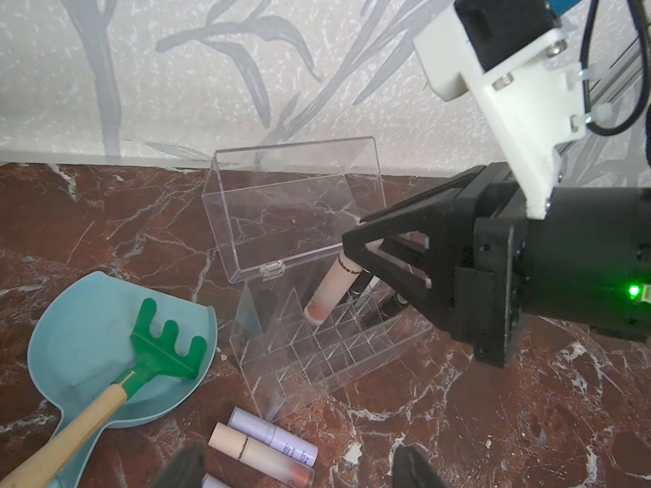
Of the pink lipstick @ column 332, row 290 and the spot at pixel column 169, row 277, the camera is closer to the pink lipstick @ column 332, row 290.
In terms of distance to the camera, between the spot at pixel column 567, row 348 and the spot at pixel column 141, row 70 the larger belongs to the spot at pixel column 567, row 348.
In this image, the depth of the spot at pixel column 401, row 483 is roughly 9 cm.
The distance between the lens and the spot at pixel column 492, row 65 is 15 cm.
